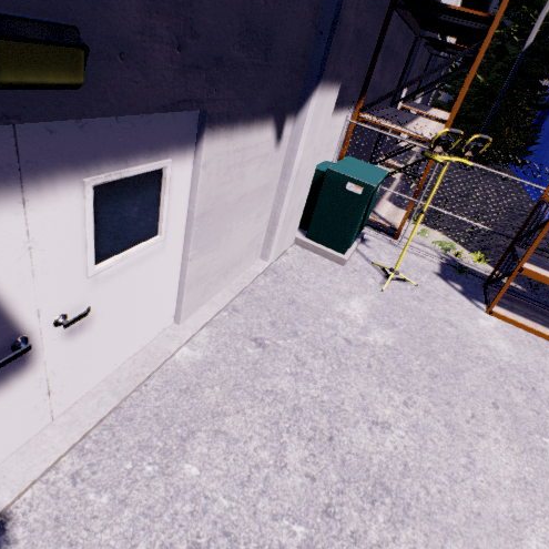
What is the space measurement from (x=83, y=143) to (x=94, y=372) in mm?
2122

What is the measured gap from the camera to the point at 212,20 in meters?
2.51

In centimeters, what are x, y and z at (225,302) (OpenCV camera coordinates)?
(-64, 35, 487)

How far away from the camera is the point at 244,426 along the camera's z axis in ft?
11.7

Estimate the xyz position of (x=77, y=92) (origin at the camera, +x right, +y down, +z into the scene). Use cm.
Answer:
(-106, -98, 191)

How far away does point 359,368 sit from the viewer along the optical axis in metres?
4.50

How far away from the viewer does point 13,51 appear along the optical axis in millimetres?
1415

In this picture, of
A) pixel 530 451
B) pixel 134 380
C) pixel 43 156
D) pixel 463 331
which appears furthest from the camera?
pixel 463 331

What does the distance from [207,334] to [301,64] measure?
344 cm

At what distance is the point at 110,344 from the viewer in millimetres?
3423

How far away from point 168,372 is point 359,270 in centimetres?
390

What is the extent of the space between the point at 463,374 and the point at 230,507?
11.5 feet

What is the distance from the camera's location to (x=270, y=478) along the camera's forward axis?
324cm

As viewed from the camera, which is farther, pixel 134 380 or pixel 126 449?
pixel 134 380

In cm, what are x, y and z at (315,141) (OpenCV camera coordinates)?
(63, -201, 515)

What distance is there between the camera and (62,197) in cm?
225

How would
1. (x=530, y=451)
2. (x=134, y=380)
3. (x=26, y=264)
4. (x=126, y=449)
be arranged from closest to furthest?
(x=26, y=264) < (x=126, y=449) < (x=134, y=380) < (x=530, y=451)

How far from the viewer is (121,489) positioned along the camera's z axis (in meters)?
2.95

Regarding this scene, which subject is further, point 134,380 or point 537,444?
point 537,444

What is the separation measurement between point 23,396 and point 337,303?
393 cm

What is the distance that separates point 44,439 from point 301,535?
2175 millimetres

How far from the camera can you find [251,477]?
3.22 m

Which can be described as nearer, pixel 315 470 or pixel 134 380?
pixel 315 470
